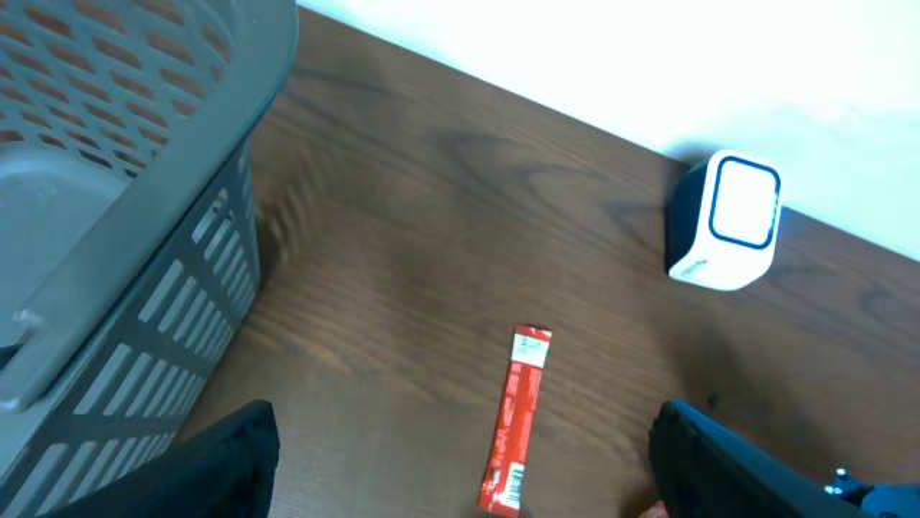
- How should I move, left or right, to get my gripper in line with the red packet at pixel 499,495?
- right
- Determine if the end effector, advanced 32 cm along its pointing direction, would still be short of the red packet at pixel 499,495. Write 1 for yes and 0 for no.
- 0
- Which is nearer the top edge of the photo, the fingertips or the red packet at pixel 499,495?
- the fingertips
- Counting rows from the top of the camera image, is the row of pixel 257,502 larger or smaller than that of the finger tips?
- larger
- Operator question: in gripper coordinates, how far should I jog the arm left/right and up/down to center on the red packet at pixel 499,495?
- 3.0 cm right, 26.6 cm down
